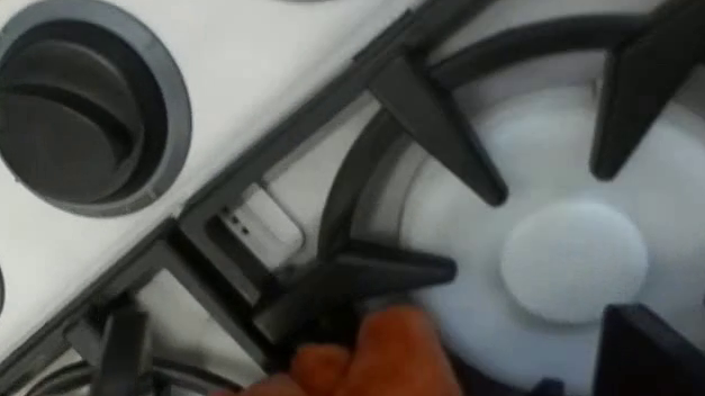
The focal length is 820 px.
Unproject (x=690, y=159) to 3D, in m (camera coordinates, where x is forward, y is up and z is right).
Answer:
(0.176, 0.007, 0.067)

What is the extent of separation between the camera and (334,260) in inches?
7.40

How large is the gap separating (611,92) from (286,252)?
8.3 centimetres

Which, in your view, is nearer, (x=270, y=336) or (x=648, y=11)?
(x=648, y=11)

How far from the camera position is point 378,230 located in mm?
192

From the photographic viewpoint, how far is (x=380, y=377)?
0.180 metres

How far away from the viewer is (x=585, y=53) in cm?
17.2

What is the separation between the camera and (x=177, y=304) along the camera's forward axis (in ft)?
0.702

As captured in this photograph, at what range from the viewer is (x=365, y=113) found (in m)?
0.186

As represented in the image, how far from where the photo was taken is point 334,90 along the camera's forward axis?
183 mm

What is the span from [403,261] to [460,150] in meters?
0.028

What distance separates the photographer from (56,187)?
0.197m

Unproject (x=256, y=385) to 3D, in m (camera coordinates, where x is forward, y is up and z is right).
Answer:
(0.180, -0.042, -0.021)

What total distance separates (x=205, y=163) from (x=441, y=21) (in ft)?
0.218

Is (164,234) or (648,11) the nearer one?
(648,11)

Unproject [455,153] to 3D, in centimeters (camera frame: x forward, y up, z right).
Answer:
(17.3, 0.9, 2.0)

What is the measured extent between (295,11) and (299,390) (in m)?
0.084

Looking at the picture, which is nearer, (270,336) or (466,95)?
(466,95)

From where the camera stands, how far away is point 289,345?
0.676 feet

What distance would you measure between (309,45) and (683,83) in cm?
7.6
